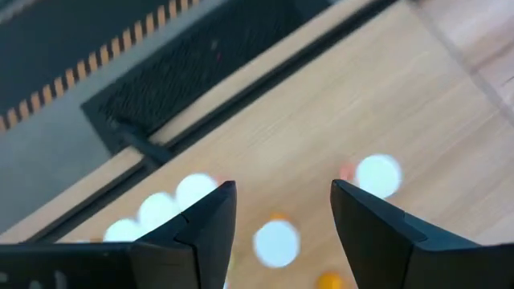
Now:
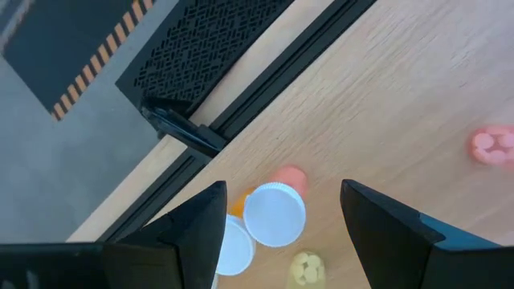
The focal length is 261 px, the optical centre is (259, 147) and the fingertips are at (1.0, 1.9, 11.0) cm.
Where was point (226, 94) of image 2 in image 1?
[181, 123]
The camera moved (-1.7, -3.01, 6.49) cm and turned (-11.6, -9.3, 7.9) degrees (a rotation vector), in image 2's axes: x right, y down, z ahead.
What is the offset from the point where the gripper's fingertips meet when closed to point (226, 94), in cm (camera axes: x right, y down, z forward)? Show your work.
Match in image 1: (181, 123)
Lens distortion: small
Corrected for the turn = (181, 123) rotated by (11.6, 9.3, -7.9) degrees = (217, 78)
Disparity in y = 78 - 94 = -16 px
Pixels from centre = 78 - 147 = -69 px
Depth = (focal length * move down - pixels from centre * move ahead) / disparity = (261 * (-3.01) - (-69) * 6.49) / (-16) = (-785.61 - (-447.81)) / (-16) = -337.8 / (-16) = 21.1 cm
Right of the camera = (x - centre x) * depth / focal length = (226 - 259) * 21.1 / 261 = -2.7 cm
Down from the camera = (y - centre y) * depth / focal length = (94 - 147) * 21.1 / 261 = -4.3 cm
From the fingertips = (right, down, depth) - fingertips = (-2.7, -4.3, 21.1) - (1.0, 1.9, 11.0) = (-3.7, -6.2, 10.1) cm
Between the fingers? no
